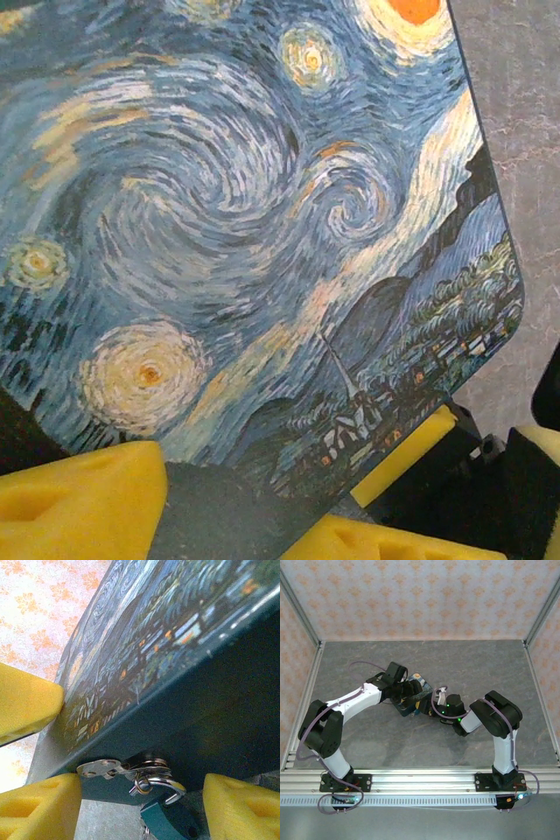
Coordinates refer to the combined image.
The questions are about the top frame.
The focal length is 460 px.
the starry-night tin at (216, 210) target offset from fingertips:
Left by 2.4 centimeters, up by 4.4 centimeters and forward by 2.2 centimeters.
